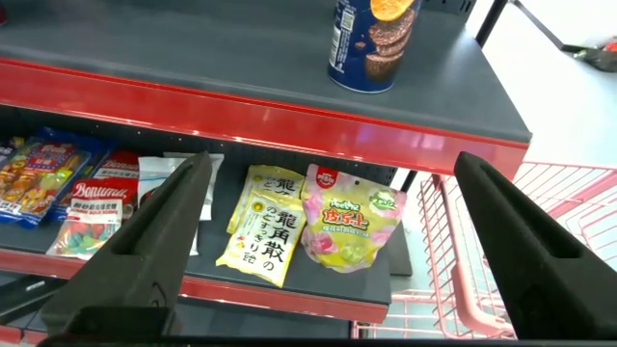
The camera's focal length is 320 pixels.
**From the image, estimate how long the yellow snack bag near column 270, row 226 really is.**
17.5cm end to end.

**Test: the yellow snack bag near column 270, row 226 width greater than 4.8cm?**
Yes.

**Could you work out the distance between the pink-and-green snack bag near column 352, row 217 and the yellow snack bag near column 270, row 226?**
It's about 18.0cm.

**What's nearer the camera in this picture, the yellow snack bag near column 270, row 226 or the pink-and-green snack bag near column 352, row 217?**
That's the pink-and-green snack bag.

